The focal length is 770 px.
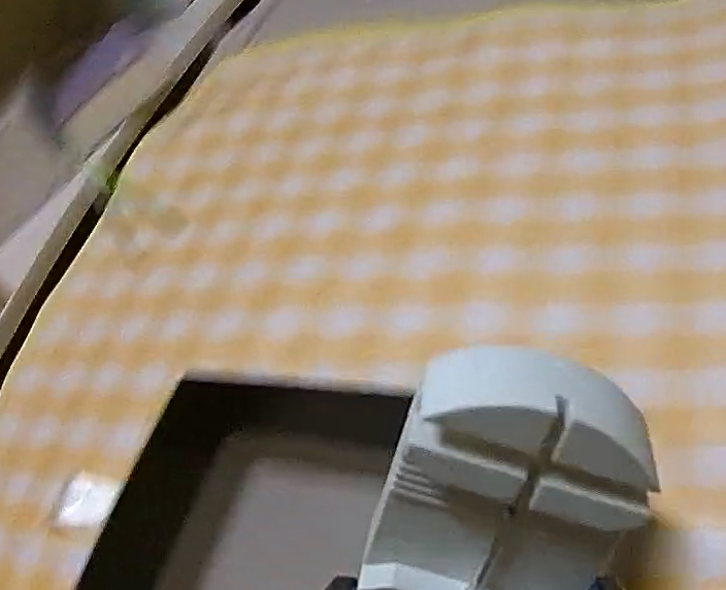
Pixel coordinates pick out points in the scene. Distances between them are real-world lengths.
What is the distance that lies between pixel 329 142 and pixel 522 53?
153mm

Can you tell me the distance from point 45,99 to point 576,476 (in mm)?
689

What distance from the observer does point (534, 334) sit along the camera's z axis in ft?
1.210

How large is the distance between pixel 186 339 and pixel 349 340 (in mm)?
114

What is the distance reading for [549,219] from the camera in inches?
16.40

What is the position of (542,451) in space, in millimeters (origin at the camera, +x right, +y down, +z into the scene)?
(26, 23, 108)

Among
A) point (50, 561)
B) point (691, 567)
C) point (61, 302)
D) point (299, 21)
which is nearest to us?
point (691, 567)

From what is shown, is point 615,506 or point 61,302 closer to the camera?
point 615,506

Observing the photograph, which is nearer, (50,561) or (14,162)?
(50,561)

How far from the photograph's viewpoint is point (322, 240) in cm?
47.6

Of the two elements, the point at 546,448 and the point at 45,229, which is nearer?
the point at 546,448

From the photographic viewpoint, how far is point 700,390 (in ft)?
1.018

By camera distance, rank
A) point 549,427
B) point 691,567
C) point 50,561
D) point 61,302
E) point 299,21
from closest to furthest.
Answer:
point 549,427 < point 691,567 < point 50,561 < point 61,302 < point 299,21

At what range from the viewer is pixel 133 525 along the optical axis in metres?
0.308

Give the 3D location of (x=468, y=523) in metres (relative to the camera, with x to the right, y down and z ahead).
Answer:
(0.017, 0.037, 0.118)

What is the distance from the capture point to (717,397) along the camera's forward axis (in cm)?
30.4

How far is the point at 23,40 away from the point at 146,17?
15.7 cm

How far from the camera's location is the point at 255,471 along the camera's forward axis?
362 mm

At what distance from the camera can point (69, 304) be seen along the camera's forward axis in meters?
0.543

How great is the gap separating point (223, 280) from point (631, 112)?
0.911ft

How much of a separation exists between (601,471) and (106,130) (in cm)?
62.6

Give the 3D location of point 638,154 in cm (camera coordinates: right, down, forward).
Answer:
(15.8, -8.6, 42.3)

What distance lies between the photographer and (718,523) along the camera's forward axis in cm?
26.7
